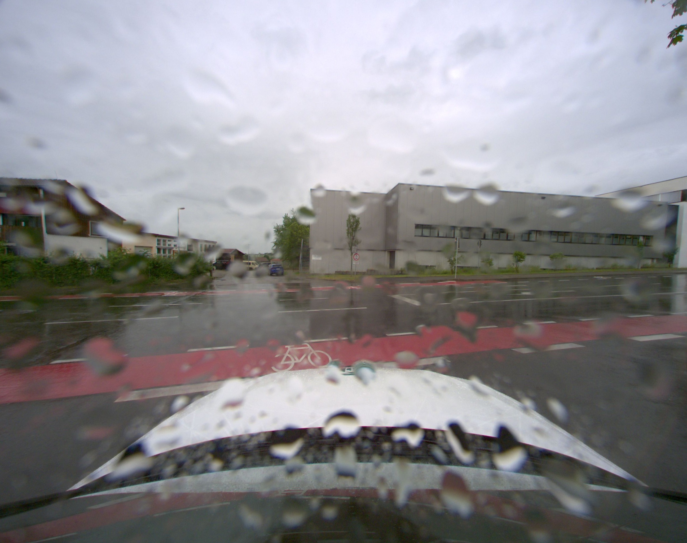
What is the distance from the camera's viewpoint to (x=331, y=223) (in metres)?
33.4

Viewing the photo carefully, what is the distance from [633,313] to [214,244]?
5515 cm

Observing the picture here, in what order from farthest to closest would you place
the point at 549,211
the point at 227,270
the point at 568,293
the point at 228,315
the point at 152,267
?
1. the point at 227,270
2. the point at 549,211
3. the point at 152,267
4. the point at 568,293
5. the point at 228,315

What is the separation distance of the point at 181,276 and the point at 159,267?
2114mm

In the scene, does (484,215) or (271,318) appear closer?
(271,318)

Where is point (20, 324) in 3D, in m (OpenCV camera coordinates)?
(-18.42, 3.00, 14.42)

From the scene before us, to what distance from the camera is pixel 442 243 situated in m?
30.2

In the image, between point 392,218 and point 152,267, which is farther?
point 392,218

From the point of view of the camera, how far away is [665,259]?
3508 centimetres

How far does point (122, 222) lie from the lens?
28.3m

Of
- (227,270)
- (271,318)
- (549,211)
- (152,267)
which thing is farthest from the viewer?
(227,270)

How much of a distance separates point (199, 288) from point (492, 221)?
32801 mm

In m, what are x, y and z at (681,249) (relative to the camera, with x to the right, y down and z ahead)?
(46.00, -2.85, 35.50)

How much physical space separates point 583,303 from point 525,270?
19.9 meters

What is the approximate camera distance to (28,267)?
14705mm

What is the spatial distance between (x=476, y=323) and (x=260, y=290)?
37.8 feet

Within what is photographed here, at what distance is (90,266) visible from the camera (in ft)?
54.5

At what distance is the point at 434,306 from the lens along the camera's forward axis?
370 inches

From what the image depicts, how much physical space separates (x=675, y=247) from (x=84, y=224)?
63.8m

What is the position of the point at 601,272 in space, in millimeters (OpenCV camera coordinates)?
(24546, 228, 24942)

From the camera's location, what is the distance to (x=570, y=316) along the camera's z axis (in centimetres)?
763

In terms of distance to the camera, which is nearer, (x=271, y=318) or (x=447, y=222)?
(x=271, y=318)

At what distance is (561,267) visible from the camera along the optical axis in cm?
3034
